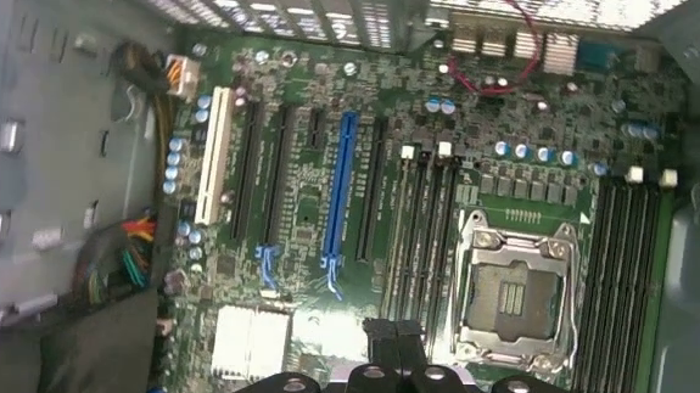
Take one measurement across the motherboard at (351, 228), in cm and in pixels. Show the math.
Actual span ≈ 30.8 cm
Edges: (178, 226), (667, 232)
Span in the image = √((667 − 178)² + (232 − 226)²) = 489 px
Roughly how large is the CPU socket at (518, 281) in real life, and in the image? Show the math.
Actual span ≈ 8.2 cm
Edges: (507, 365), (525, 233)
Span in the image = √((525 − 507)² + (365 − 233)²) = 133 px
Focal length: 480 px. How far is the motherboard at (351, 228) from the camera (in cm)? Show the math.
Depth = focal length × actual span ÷ span in the image = 480 × 30.8 ÷ 489 = 30.2 cm
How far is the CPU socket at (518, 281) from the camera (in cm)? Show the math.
Depth = focal length × actual span ÷ span in the image = 480 × 8.2 ÷ 133 = 29.6 cm
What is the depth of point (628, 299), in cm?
29.2
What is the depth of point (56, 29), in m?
0.21
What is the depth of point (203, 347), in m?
0.31
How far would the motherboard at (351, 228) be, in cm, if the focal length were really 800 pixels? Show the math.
Depth = focal length × actual span ÷ span in the image = 800 × 30.8 ÷ 489 = 50.4 cm
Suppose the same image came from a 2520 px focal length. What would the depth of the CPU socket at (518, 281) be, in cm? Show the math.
Depth = focal length × actual span ÷ span in the image = 2520 × 8.2 ÷ 133 = 155.4 cm
